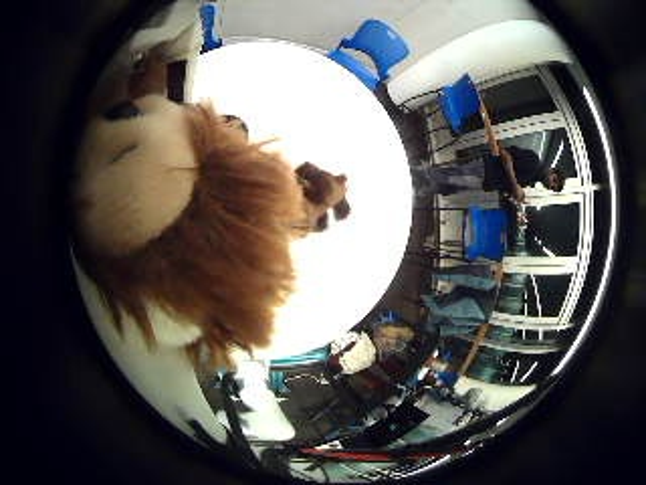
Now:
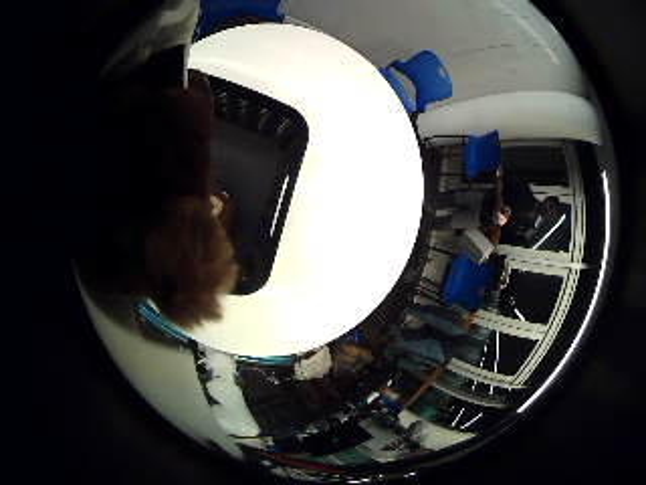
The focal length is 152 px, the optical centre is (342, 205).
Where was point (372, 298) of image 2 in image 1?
[383, 271]
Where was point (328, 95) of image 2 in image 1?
[273, 93]
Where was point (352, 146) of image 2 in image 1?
[310, 129]
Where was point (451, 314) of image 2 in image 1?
[478, 269]
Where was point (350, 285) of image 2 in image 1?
[353, 263]
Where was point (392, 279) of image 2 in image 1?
[399, 247]
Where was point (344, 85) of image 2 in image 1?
[287, 78]
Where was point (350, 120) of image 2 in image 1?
[301, 106]
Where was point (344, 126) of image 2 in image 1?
[297, 114]
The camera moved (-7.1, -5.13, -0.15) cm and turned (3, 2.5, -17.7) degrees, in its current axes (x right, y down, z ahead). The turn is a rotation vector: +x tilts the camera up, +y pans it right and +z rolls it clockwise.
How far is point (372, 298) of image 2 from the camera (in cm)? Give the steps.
Same point in image 1: (383, 271)
Lens distortion: too large to triangulate
Depth ≈ 52.0 cm
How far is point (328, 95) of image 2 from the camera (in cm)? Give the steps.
Same point in image 1: (273, 93)
Lens distortion: too large to triangulate
Depth ≈ 37.4 cm
